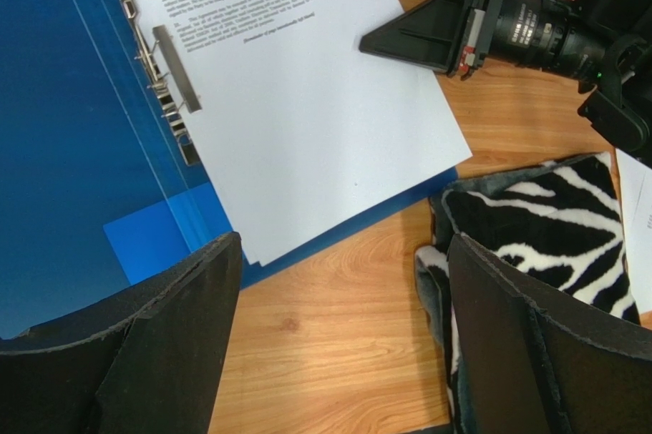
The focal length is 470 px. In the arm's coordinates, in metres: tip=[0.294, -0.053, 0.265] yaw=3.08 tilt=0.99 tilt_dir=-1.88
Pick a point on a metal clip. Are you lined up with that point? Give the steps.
Metal clip: at (164, 87)
Where the gripper would land if lowered vertically: (237, 229)
Error right in the picture ≈ -0.061 m
Error up in the picture ≈ 0.112 m
Picture right, in the arm's axes = (cos(yaw), sin(yaw)) = (cos(3.08), sin(3.08)) = (-0.998, 0.062)
Picture up, in the arm's axes = (-sin(yaw), cos(yaw)) = (-0.062, -0.998)
Move = error right × picture right + error up × picture up = -0.061 × (-0.998, 0.062) + 0.112 × (-0.062, -0.998) = (0.054, -0.116) m
Target = tip + move = (0.294, -0.053) + (0.054, -0.116) = (0.348, -0.169) m
Distance to move = √(0.054² + (-0.116)²) = 0.128 m
Lined up (within 0.02 m)? 0.128 ≥ 0.02, so no
